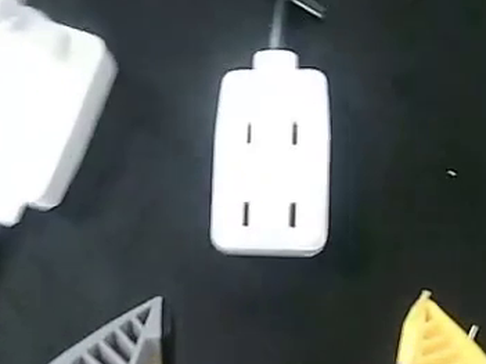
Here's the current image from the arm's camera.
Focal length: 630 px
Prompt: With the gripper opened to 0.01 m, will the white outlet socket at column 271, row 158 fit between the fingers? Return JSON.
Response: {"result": false}

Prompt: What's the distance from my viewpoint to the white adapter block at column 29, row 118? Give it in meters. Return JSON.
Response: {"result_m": 0.167}

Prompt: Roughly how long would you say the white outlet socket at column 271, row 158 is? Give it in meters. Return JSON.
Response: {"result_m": 0.057}

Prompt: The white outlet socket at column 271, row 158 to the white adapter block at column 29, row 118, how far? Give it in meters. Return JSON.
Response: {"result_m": 0.065}

